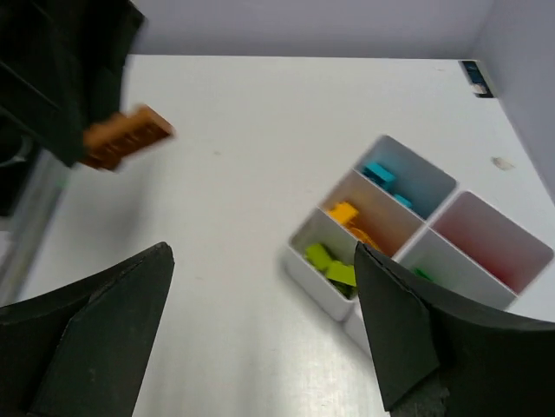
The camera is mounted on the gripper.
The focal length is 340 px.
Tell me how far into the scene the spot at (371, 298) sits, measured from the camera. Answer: 127 mm
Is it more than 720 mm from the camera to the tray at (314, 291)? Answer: no
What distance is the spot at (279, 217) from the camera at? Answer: 460 mm
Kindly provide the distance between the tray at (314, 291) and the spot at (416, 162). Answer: 175 mm
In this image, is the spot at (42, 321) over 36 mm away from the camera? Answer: yes
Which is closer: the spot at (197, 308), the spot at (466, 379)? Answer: the spot at (466, 379)
